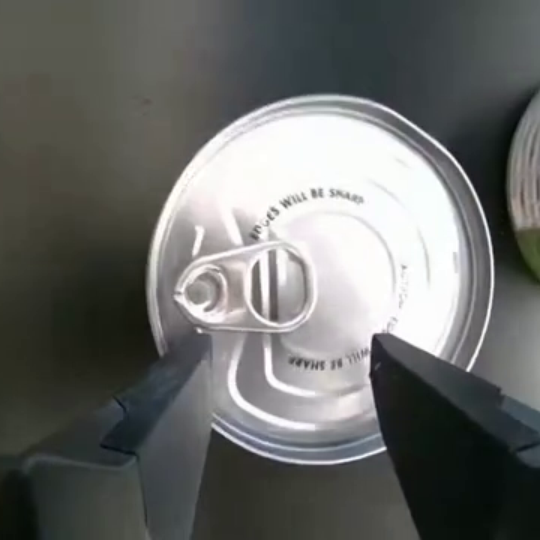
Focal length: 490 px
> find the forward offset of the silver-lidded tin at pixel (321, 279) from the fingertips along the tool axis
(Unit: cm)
Something like 0.9 centimetres.
